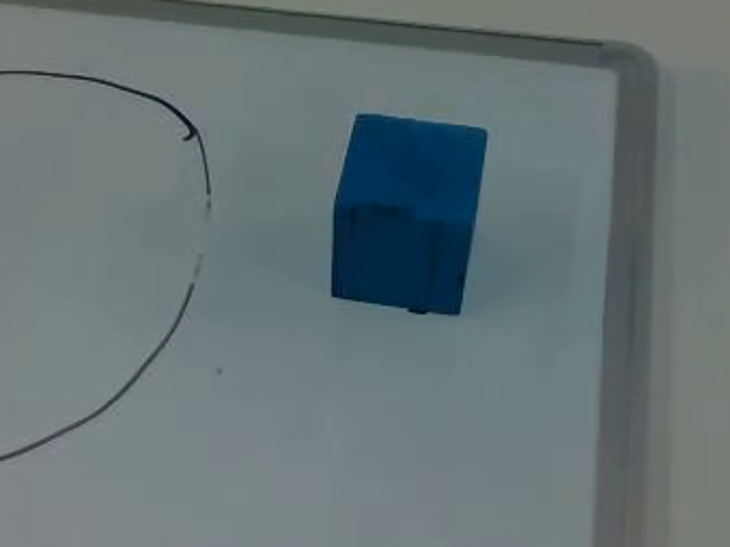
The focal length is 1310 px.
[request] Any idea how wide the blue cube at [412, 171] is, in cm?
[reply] 4.9 centimeters.
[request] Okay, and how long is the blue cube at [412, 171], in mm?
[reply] 69 millimeters.
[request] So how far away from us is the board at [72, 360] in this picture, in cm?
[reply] 47.7 centimeters.
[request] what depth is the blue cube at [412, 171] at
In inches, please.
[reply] 18.4 inches.
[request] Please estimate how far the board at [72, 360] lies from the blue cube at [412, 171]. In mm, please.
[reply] 141 millimeters.
